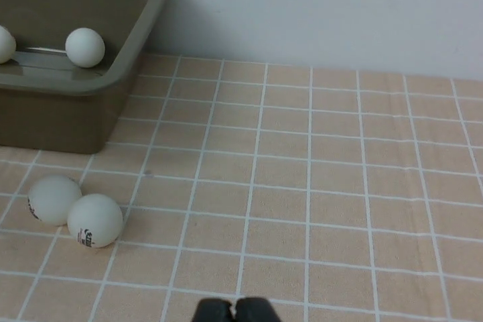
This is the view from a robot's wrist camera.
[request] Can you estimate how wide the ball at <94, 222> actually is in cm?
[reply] 3.9 cm
